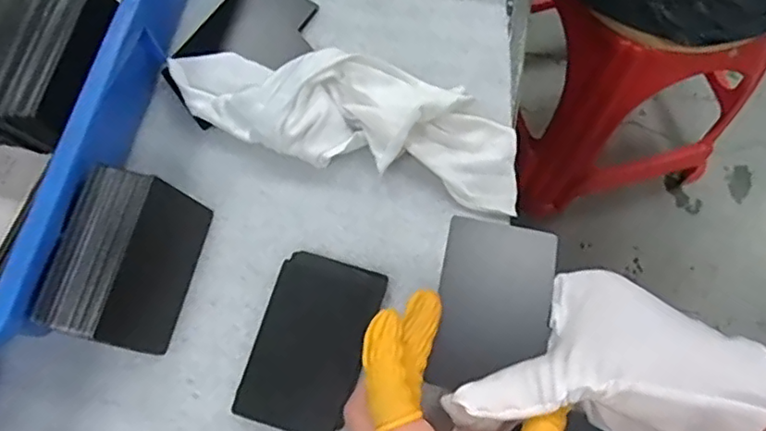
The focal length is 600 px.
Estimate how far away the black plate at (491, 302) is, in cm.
29.9
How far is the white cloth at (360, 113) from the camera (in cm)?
35.2
